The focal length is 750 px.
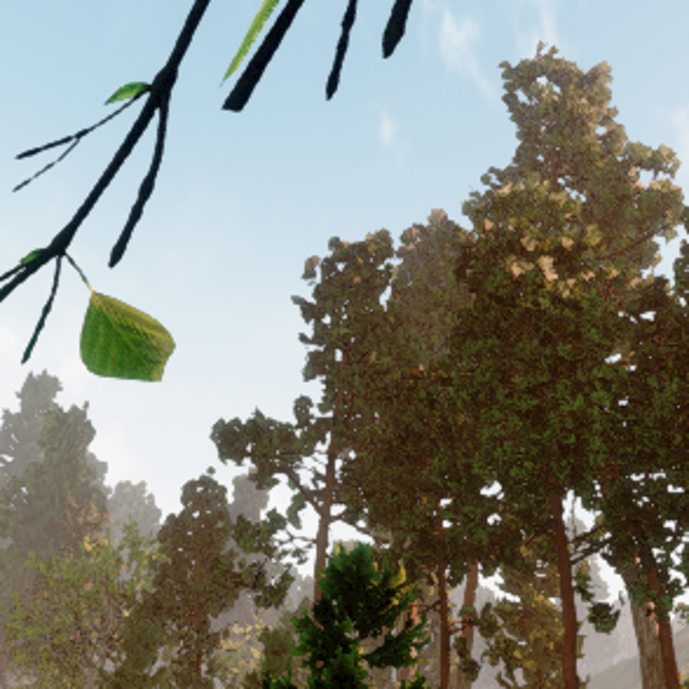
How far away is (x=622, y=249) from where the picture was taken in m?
55.6

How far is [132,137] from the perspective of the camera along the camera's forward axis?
7.14 feet

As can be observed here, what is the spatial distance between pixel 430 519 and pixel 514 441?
22.0ft

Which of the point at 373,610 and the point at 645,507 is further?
the point at 645,507

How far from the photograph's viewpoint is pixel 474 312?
3508 cm

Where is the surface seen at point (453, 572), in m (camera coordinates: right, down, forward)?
(5.18, 10.65, 34.57)

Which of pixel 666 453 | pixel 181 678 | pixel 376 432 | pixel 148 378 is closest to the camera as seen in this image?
pixel 148 378

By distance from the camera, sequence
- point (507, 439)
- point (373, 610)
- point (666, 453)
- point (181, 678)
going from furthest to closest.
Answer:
1. point (181, 678)
2. point (507, 439)
3. point (666, 453)
4. point (373, 610)

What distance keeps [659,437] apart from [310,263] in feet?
87.9

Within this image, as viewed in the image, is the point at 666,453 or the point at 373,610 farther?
the point at 666,453

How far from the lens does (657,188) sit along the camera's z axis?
176 feet

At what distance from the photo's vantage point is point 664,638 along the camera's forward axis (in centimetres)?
3053

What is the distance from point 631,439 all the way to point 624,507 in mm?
2964

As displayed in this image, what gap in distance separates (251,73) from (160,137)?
0.51 meters

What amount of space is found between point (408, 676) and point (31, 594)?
4247cm

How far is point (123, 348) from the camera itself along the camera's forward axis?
8.20 feet

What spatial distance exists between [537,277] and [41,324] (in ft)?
116

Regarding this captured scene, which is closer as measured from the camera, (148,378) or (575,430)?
(148,378)

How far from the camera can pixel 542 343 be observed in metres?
33.6

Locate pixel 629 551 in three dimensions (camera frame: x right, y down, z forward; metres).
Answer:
(11.91, 8.62, 30.50)

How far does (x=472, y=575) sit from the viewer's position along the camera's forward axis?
56838 millimetres

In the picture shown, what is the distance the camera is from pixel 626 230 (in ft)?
189

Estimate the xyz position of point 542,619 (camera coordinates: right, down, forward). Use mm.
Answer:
(15059, 20734, 55495)
